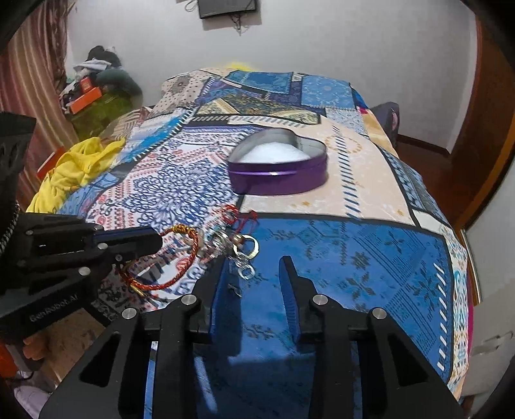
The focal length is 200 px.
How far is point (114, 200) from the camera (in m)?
0.185
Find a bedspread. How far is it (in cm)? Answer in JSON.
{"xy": [372, 240], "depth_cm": 12.7}
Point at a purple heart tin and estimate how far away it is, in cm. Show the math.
Position in the image: (288, 178)
Edges: (227, 162), (327, 161)
Size in the image = √((327 − 227)² + (162 − 161)²) = 100 px
True size ≈ 9.3 cm
Distance from the camera = focal length × true size / size in the image = 200 × 9.3 / 100 = 18.6 cm
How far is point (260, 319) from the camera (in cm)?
10.6
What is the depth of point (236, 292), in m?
0.124
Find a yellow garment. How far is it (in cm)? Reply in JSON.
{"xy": [86, 159], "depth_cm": 47.4}
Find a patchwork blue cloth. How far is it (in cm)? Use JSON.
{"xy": [321, 92], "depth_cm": 58.0}
